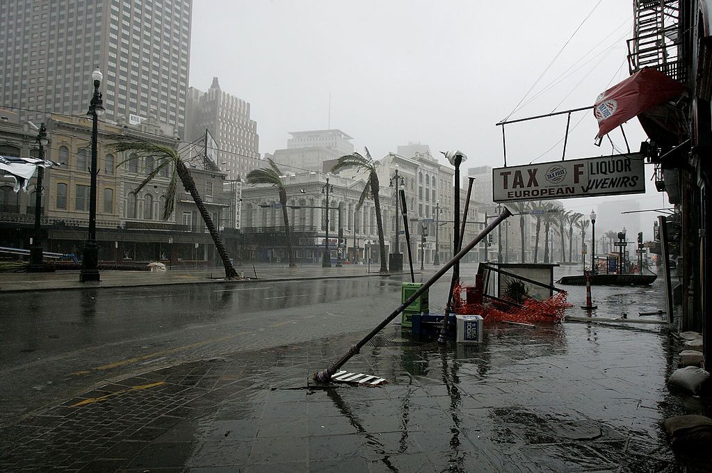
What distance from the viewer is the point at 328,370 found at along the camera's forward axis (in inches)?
205

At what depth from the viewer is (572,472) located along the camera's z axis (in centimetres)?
315

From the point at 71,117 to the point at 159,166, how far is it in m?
26.1

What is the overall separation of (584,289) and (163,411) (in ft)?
71.6

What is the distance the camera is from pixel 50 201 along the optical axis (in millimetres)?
41531

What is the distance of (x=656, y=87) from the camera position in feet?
23.0

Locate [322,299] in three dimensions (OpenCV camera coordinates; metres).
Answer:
(-1.15, 2.19, 15.97)

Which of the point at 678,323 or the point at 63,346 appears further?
the point at 678,323

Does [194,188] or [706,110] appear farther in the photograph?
[194,188]

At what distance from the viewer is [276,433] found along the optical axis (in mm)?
3785

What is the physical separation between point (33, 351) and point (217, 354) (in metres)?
2.85

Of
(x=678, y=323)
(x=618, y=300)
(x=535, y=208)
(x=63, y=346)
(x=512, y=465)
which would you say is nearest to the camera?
(x=512, y=465)

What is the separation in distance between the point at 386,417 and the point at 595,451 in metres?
1.68

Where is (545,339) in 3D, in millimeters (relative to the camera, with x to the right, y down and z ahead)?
(3385, 1832, 8195)

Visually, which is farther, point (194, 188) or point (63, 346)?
point (194, 188)

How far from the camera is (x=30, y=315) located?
1072 centimetres

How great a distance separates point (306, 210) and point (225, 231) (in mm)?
15987

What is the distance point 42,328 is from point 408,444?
8.53 meters

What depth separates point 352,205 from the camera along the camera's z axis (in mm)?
72062

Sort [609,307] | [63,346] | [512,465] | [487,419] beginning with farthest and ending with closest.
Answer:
1. [609,307]
2. [63,346]
3. [487,419]
4. [512,465]

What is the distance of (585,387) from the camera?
5.10m

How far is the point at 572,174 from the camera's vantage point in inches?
329

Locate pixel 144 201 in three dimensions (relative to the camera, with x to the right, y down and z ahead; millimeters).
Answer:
(-22211, -3696, 48281)
